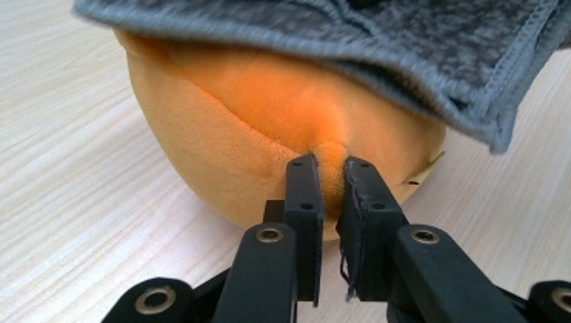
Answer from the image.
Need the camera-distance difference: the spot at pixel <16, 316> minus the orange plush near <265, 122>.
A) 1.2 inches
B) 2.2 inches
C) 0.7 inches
B)

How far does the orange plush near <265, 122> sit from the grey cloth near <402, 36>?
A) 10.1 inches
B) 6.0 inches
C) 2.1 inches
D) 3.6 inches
C)

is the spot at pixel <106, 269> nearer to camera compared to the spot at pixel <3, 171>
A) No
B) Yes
B)

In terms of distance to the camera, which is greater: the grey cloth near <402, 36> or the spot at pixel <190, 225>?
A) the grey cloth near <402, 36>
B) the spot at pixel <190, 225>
B)

